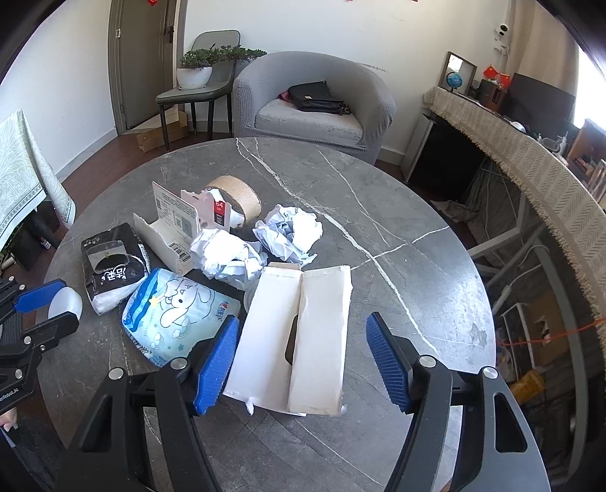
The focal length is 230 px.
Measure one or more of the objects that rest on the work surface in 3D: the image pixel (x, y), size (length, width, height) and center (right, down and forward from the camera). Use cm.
1. crumpled white paper: [222, 255]; [4.8, 3.0, 4.4]; [-4.9, 1.8, 14.9] cm

